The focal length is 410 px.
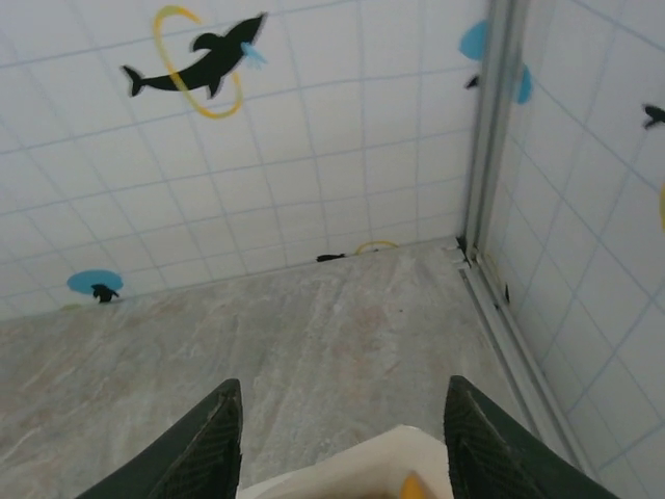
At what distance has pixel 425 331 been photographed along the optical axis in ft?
1.845

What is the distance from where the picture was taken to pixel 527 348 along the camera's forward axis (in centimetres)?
55.9

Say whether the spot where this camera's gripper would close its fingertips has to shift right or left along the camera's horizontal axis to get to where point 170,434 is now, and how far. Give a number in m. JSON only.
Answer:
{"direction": "left", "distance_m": 0.030}

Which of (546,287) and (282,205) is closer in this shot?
(546,287)

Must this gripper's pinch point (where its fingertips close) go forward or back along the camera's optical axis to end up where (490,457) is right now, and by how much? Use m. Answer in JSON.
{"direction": "back", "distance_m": 0.028}

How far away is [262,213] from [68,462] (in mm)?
406

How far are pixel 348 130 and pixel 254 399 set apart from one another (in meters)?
0.373

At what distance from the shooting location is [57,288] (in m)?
0.670

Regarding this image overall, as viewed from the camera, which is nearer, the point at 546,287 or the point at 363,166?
the point at 546,287

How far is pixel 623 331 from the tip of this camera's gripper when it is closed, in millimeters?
386

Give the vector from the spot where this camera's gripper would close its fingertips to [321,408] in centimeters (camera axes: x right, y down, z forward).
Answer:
(-2.1, 16.2, 41.2)

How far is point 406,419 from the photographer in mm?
484

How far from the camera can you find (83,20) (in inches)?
16.23

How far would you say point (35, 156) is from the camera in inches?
19.93

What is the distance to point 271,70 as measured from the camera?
0.472m

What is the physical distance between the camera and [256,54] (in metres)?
0.458

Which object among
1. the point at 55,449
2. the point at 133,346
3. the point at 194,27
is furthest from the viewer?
the point at 133,346

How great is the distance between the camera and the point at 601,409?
0.432 m

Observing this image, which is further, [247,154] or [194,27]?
[247,154]

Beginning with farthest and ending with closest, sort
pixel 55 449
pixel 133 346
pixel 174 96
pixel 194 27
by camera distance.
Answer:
1. pixel 133 346
2. pixel 55 449
3. pixel 174 96
4. pixel 194 27

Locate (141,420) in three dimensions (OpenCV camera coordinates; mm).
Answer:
(-254, 222, 525)

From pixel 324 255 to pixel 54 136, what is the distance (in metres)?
0.413

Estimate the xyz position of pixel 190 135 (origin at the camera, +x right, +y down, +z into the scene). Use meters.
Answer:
(-0.186, -0.146, 0.515)

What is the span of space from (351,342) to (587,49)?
1.383ft

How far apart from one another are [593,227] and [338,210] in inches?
13.73

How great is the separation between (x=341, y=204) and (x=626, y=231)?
1.225ft

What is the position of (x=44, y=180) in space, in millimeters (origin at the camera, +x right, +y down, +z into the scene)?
(-386, -92, 531)
